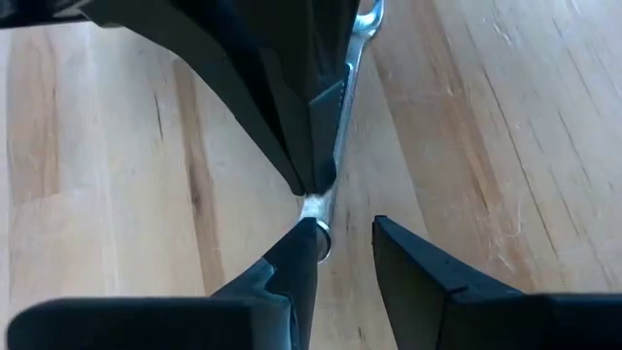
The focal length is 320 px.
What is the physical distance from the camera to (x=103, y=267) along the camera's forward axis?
13.0 cm

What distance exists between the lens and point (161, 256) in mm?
126

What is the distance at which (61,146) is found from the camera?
0.14 metres

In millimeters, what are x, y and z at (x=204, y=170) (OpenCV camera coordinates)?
(-46, -3, 130)

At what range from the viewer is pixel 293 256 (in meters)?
0.07

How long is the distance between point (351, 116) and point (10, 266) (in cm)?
16.2

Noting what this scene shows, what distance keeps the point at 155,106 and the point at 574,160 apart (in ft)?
0.54

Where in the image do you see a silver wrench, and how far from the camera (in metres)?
[355, 67], 0.126 metres

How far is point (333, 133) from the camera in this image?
113 mm

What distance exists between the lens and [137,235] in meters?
0.13

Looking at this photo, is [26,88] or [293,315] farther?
[26,88]

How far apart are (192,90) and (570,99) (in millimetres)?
147

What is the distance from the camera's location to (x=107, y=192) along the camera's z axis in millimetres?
136

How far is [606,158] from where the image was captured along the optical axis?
106 millimetres

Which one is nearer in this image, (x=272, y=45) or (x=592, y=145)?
(x=272, y=45)

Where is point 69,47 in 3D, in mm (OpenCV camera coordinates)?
(-122, -64, 154)

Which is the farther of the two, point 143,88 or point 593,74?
point 143,88

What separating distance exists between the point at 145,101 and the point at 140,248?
0.212 ft
